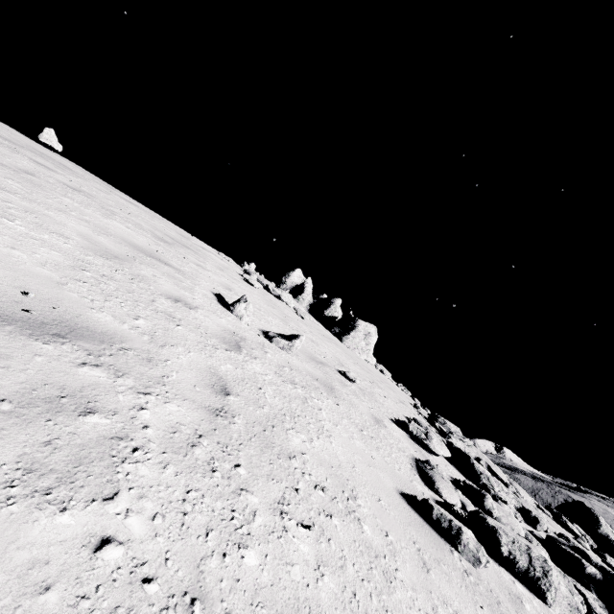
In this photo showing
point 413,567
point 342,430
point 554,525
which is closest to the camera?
point 413,567

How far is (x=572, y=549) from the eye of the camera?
17.1 ft

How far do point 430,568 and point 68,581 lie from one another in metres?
2.57

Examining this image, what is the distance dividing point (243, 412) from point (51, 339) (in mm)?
1536

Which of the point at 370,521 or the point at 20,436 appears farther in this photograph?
the point at 370,521

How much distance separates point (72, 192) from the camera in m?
6.67

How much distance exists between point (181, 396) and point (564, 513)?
30.4 metres

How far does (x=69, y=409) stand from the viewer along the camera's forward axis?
1.62m

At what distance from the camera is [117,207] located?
8523 millimetres

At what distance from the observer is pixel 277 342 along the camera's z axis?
5.96 metres

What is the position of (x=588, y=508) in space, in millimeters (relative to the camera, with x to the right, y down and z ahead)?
(18415, 13208, 20078)

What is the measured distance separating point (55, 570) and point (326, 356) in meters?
8.15

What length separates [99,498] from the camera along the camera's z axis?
4.29 ft

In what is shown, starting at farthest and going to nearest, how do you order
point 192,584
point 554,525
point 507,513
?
point 554,525, point 507,513, point 192,584

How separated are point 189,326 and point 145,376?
1.61m

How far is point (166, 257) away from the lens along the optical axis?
682 cm

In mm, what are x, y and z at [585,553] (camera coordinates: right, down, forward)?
(4628, 4086, 5098)

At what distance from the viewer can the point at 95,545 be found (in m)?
1.15

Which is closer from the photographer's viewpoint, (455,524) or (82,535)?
(82,535)

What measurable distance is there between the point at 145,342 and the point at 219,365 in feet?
2.79

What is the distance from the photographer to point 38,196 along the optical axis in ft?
15.9

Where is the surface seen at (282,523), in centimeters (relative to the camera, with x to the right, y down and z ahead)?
(-15, 131, 186)

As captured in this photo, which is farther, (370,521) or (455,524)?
(455,524)
